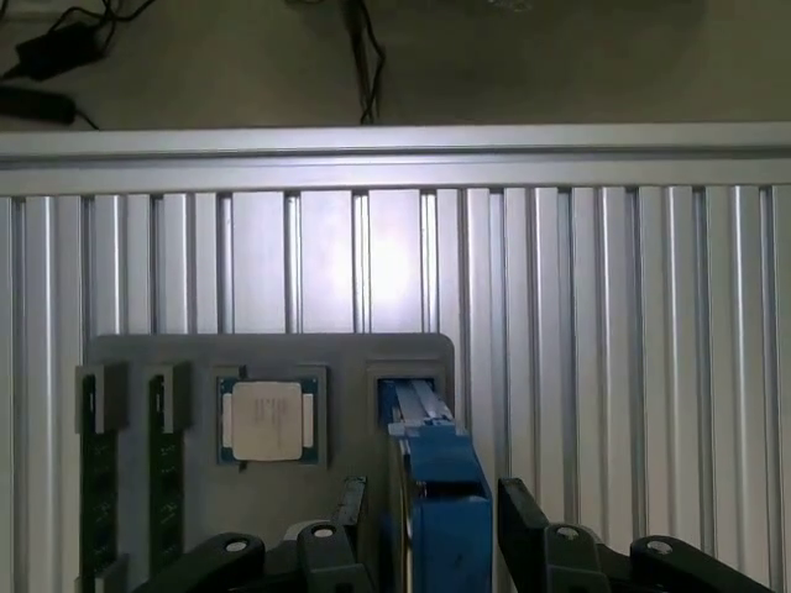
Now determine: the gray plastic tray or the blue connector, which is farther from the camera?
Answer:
The gray plastic tray
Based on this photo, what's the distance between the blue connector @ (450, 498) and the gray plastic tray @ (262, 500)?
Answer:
About 7.2 inches
